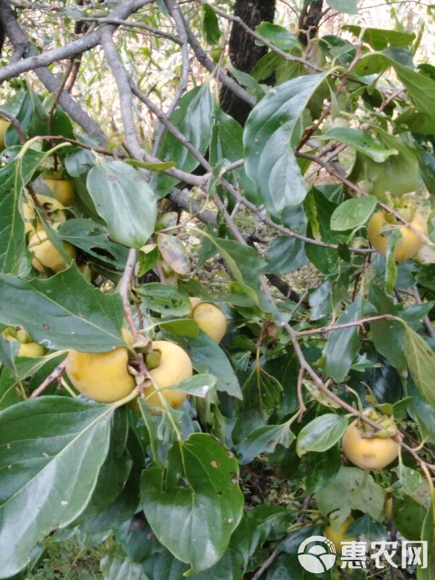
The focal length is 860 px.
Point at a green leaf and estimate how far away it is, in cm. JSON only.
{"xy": [278, 142], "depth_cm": 90.4}
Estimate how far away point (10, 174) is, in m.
0.86
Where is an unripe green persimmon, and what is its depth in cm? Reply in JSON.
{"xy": [27, 346], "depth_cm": 92.2}
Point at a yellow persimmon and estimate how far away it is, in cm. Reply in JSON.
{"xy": [102, 372], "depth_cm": 72.4}
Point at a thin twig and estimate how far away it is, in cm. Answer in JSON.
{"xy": [346, 325], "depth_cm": 91.8}
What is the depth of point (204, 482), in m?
0.76
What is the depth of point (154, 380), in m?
0.73
